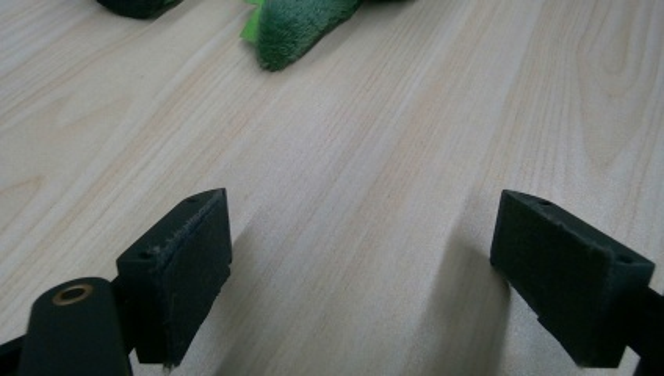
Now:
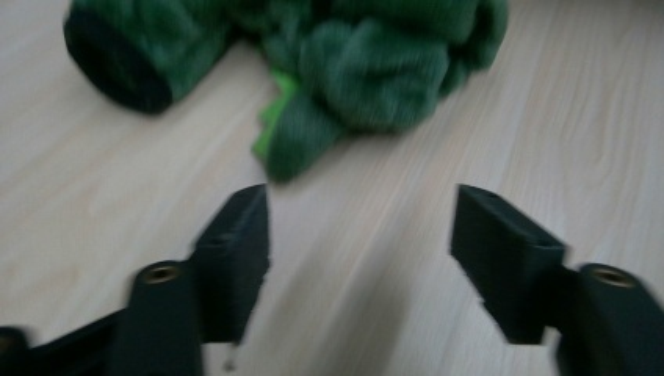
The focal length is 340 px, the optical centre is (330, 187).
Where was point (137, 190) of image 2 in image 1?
[120, 93]
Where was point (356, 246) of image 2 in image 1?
[349, 149]
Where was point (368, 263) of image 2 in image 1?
[362, 165]
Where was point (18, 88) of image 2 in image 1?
out of view
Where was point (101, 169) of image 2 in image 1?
[84, 74]
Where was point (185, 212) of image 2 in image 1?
[169, 114]
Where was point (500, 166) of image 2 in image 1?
[510, 78]
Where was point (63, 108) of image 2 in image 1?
[47, 18]
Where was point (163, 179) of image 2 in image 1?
[148, 83]
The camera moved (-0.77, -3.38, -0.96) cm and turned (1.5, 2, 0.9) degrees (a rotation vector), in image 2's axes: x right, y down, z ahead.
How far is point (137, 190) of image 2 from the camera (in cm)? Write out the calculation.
In image 1: (120, 93)
Lens distortion: small
Corrected for the turn = (120, 93) rotated by (-1.5, -2, -0.9) degrees = (103, 104)
Shift in y = 104 - 190 = -86 px
Pixels from centre = 104 - 187 = -83 px
Depth = (focal length × move down - pixels from centre × move ahead) / shift = (340 × (-3.38) - (-83) × (-0.96)) / (-86) = (-1149.2 - 79.68) / (-86) = -1228.88 / (-86) = 14.3 cm
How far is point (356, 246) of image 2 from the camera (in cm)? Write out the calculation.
In image 1: (349, 149)
Lens distortion: small
Corrected for the turn = (349, 149) rotated by (-1.5, -2, -0.9) degrees = (337, 158)
Shift in y = 158 - 246 = -88 px
Pixels from centre = 158 - 187 = -29 px
Depth = (focal length × move down - pixels from centre × move ahead) / shift = (340 × (-3.38) - (-29) × (-0.96)) / (-88) = (-1149.2 - 27.84) / (-88) = -1177.04 / (-88) = 13.4 cm
